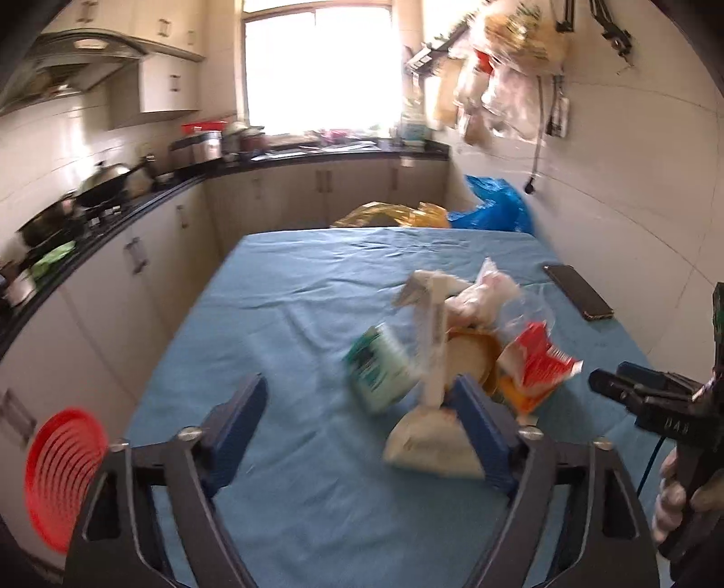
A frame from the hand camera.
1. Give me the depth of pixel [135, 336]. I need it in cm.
~82.8cm
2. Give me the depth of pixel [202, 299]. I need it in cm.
~39.8cm
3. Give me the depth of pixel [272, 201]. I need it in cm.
~151.7cm
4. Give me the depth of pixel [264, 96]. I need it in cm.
~161.0cm
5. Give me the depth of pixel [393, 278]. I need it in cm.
~44.3cm
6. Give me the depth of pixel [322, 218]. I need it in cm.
~159.6cm
